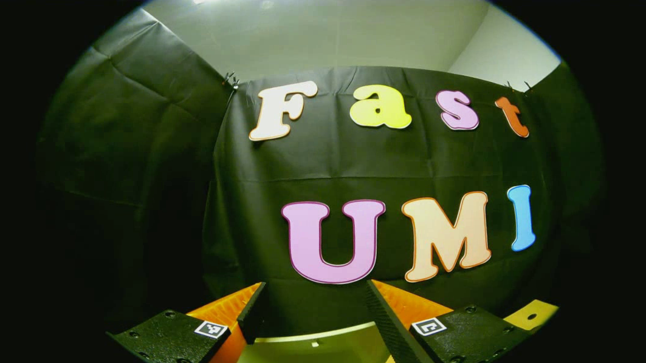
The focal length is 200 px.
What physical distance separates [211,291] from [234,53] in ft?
6.578

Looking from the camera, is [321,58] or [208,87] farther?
[321,58]

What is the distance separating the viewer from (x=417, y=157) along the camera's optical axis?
1.882 ft

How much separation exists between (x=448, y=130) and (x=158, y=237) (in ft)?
3.459

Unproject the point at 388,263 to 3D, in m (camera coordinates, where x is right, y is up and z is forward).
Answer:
(0.191, -0.270, 0.489)

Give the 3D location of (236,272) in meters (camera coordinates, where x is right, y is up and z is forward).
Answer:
(-0.310, -0.371, 0.570)

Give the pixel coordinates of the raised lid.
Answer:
[312, 353]

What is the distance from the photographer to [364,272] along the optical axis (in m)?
0.491

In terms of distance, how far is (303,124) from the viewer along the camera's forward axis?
2.179ft

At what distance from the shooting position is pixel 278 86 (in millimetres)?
748

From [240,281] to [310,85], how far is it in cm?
92.3

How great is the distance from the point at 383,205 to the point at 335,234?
169mm

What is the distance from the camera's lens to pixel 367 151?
0.601m

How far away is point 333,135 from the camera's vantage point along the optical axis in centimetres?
63.3

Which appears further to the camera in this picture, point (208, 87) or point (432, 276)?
point (208, 87)

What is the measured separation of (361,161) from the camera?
0.593 metres

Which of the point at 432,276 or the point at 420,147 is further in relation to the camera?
the point at 420,147

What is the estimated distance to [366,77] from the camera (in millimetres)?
700
